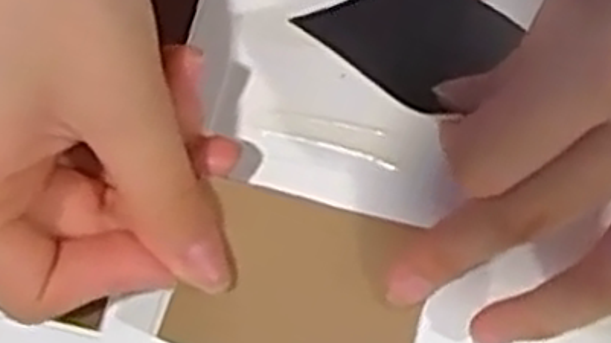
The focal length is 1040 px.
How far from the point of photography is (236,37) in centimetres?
30.6

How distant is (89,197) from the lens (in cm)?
27.3

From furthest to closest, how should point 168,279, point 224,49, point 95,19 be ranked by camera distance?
point 224,49 > point 168,279 > point 95,19

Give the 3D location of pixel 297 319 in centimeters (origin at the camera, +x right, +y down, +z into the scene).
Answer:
(-0.2, 4.0, 28.2)

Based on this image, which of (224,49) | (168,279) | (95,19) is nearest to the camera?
(95,19)

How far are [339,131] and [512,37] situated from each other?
57 mm

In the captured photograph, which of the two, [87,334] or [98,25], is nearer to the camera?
[98,25]

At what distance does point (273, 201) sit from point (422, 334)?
0.056 m

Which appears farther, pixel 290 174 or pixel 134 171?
pixel 290 174

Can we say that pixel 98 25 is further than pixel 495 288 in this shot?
No

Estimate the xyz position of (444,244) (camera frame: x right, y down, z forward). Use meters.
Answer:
(0.035, 0.019, 0.263)

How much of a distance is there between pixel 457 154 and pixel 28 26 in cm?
10.1

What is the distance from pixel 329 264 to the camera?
28.6 centimetres

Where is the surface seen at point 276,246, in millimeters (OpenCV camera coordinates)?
(-8, 21, 289)

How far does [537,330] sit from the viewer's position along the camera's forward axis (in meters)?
0.249

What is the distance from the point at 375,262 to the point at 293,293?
2.4 centimetres

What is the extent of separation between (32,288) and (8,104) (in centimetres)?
4.6

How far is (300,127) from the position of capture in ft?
0.971

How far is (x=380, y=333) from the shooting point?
0.277 metres

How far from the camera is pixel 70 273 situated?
0.854 feet

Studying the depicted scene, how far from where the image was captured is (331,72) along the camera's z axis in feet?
0.978

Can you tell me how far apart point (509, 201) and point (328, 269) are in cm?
6.2

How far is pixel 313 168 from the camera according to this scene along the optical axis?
0.957ft
